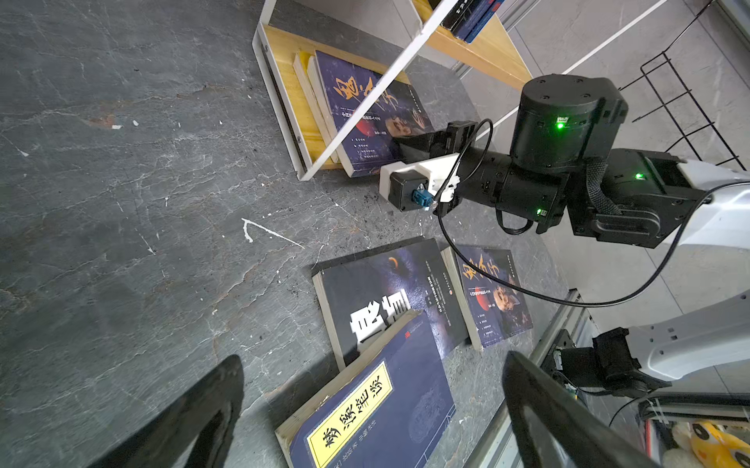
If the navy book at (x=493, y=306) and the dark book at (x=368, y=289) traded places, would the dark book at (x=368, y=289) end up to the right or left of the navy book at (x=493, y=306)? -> right
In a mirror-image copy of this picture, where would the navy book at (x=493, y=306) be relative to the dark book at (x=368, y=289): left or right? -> left
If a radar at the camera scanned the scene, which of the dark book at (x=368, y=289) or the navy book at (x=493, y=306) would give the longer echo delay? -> the navy book
